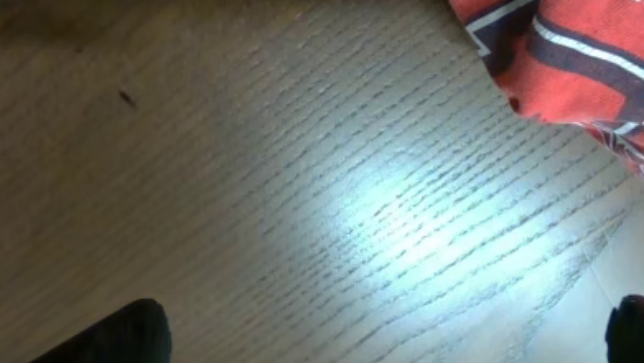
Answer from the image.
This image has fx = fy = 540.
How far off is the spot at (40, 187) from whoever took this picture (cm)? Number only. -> 17.6
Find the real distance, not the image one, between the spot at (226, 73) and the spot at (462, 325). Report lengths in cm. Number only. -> 12.8
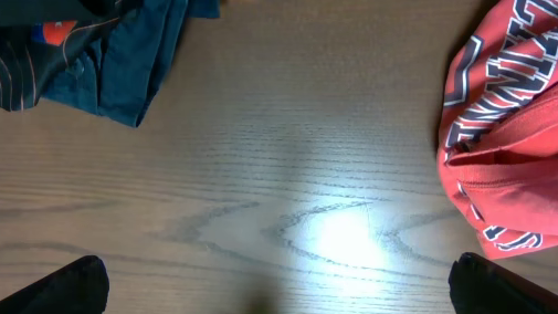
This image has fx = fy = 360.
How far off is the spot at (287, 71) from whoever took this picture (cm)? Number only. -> 30.5
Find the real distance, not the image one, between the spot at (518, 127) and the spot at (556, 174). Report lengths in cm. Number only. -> 4.5
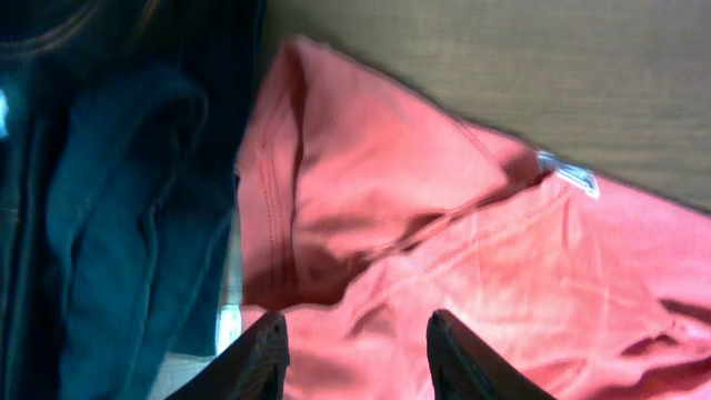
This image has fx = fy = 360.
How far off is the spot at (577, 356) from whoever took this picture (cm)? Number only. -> 23.8
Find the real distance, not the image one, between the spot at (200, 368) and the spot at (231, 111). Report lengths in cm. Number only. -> 12.9
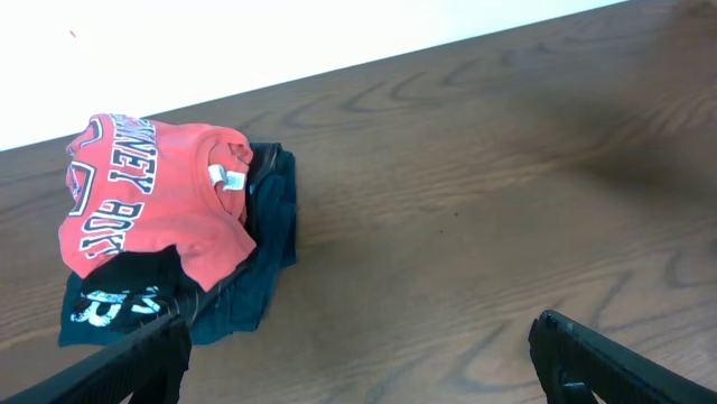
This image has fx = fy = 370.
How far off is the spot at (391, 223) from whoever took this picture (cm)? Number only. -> 54.2
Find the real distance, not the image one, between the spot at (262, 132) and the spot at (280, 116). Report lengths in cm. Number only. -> 4.8
